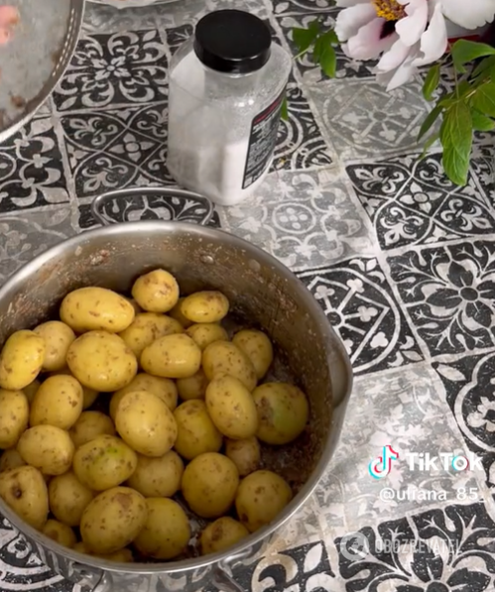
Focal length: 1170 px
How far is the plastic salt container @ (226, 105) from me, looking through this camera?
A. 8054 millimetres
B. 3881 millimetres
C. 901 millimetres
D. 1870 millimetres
C. 901 millimetres
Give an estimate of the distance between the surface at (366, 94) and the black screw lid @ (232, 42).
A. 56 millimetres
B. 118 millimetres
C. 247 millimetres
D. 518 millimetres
C. 247 millimetres
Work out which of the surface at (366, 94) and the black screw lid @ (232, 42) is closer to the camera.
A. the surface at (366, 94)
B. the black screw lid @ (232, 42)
B. the black screw lid @ (232, 42)
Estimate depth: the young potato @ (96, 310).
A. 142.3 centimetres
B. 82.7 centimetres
B. 82.7 centimetres
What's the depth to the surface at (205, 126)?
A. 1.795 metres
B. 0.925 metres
B. 0.925 metres
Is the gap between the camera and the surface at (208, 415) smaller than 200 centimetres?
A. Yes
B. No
A. Yes
